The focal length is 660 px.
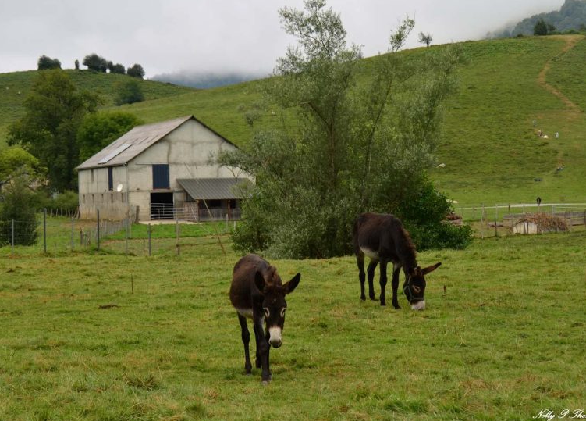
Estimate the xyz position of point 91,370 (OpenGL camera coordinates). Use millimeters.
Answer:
(-2854, -2268, -9319)

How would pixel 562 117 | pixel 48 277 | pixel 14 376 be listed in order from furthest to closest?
pixel 562 117
pixel 48 277
pixel 14 376

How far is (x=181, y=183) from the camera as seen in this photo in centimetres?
5576

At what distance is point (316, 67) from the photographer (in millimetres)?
26680

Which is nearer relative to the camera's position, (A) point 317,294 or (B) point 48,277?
(A) point 317,294

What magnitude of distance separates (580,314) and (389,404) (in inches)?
303

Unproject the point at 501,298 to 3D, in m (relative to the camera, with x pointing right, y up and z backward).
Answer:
(4.74, -2.01, -15.02)

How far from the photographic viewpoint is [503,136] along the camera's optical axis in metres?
76.1

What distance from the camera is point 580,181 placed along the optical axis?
6021 cm

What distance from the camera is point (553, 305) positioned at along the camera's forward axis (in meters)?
14.1

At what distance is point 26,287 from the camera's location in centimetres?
1915

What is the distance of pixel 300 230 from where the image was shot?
85.4 ft

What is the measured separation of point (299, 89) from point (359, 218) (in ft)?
35.2

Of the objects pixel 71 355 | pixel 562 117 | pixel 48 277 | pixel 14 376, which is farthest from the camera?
pixel 562 117

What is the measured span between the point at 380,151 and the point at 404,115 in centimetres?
241

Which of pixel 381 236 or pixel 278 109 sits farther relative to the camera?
pixel 278 109

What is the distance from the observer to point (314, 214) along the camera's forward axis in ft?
85.6

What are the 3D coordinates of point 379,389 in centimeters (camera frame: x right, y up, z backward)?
(104, -215, -794)

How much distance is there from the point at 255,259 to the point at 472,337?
14.0 feet

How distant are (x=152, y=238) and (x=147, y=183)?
1681 cm

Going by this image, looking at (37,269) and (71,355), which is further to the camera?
(37,269)

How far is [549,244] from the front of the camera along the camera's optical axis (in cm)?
2898

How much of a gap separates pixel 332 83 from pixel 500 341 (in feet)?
55.1
